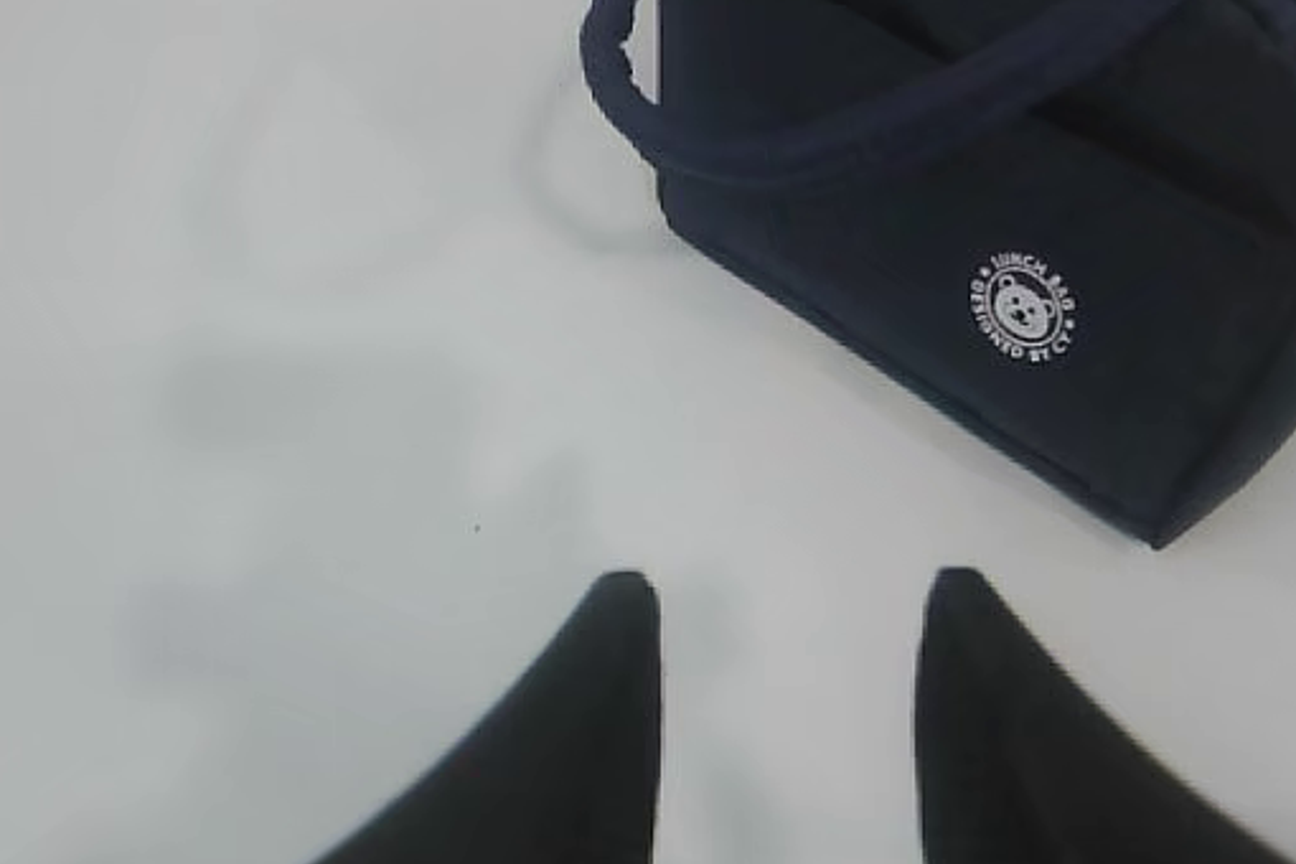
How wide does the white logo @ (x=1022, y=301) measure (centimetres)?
Best guess: 3.6 centimetres.
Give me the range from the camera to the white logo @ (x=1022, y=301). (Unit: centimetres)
38.4 centimetres from the camera.
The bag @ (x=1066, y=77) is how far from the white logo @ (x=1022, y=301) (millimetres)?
About 95 millimetres apart.
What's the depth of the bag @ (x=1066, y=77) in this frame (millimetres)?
Maybe 305 millimetres.
